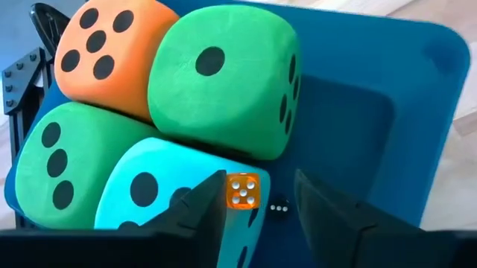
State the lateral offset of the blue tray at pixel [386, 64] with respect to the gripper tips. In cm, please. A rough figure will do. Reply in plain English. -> 8 centimeters to the right, more or less.
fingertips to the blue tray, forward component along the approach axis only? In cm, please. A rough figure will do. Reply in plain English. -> Roughly 6 centimeters.
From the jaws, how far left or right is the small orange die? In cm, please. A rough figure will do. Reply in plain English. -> 1 centimeter to the left or so.
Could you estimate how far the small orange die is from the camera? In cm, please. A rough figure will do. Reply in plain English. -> 11 centimeters, roughly.
